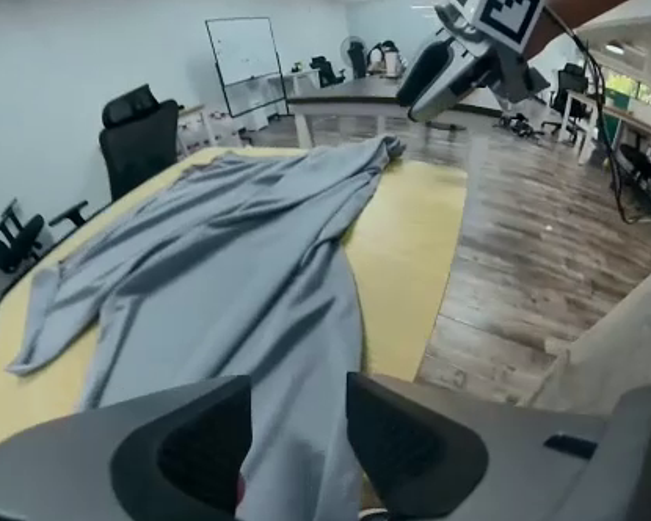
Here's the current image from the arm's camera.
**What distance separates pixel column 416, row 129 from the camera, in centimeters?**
295.2 cm.

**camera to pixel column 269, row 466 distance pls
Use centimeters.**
10.7 cm.

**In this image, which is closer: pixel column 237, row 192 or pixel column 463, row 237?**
Pixel column 237, row 192.

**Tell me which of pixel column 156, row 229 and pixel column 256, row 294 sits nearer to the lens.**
Pixel column 256, row 294.

